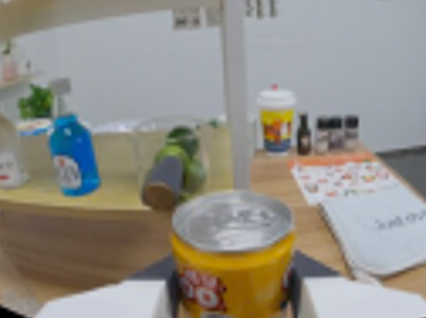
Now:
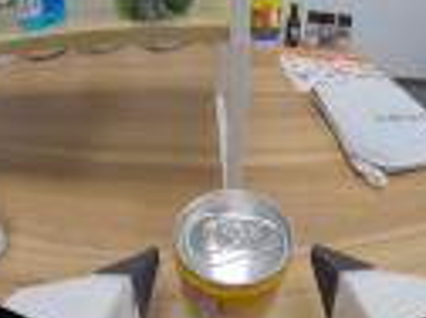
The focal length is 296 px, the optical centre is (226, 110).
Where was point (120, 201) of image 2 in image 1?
hidden
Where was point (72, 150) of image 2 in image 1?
[108, 270]
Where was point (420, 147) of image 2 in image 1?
[418, 247]
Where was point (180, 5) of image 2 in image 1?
[195, 187]
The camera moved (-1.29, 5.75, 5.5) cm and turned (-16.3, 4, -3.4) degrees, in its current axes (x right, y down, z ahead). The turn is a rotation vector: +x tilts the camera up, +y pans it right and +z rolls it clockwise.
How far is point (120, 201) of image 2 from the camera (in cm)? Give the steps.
Same point in image 1: hidden, so can't triangulate
Depth by eye ≈ 24.9 cm
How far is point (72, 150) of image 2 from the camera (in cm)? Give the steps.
Same point in image 1: (108, 270)
Lens distortion: too large to triangulate
Depth by eye ≈ 30.7 cm
